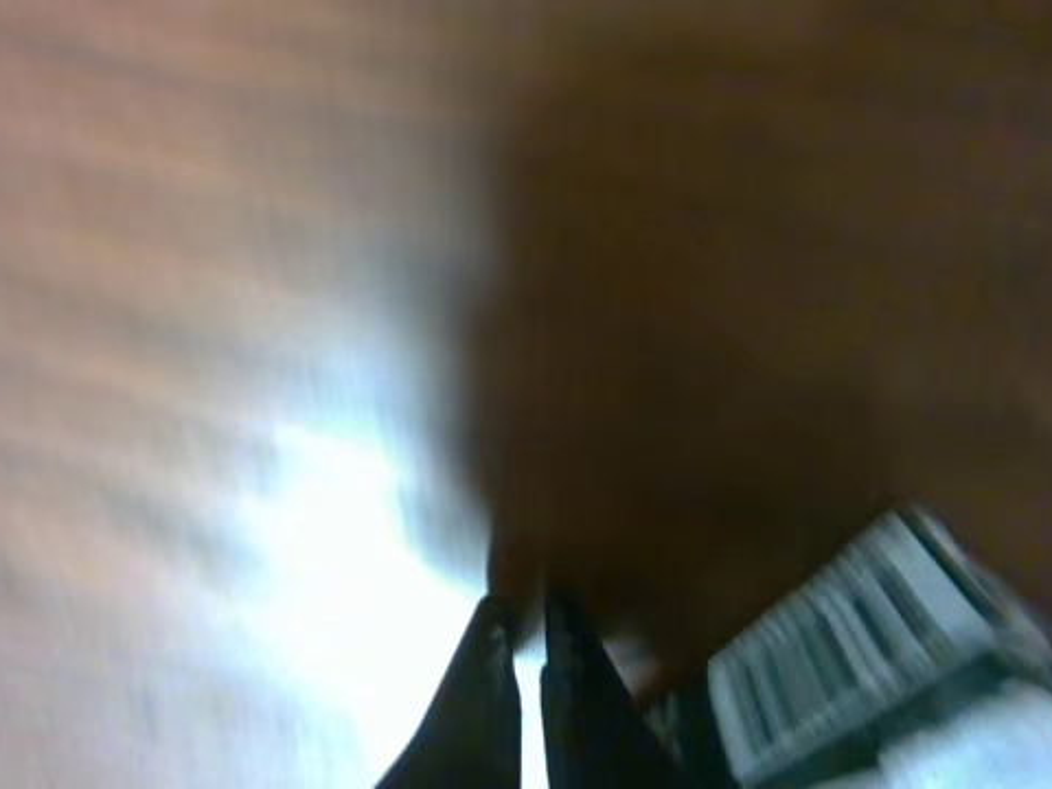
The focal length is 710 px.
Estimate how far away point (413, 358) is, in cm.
8.6
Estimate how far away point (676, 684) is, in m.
0.10
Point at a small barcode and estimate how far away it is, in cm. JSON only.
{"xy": [877, 625], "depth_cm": 8.5}
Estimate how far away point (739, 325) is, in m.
0.08
